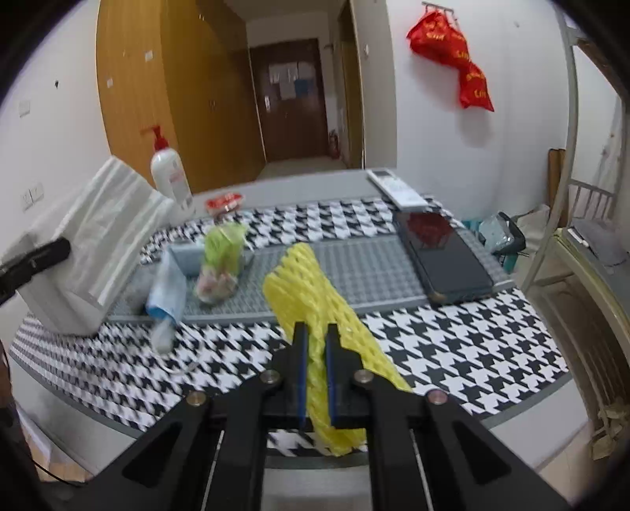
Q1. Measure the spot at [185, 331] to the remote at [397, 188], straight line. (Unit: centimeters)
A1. 37.3 cm

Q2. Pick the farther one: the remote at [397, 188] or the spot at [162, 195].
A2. the remote at [397, 188]

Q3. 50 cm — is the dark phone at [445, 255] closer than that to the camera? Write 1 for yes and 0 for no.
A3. 1

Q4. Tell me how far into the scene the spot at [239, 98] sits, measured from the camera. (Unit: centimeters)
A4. 226.2 cm

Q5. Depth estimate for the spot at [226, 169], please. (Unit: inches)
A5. 77.9 in

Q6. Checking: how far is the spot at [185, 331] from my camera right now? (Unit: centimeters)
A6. 20.8 cm

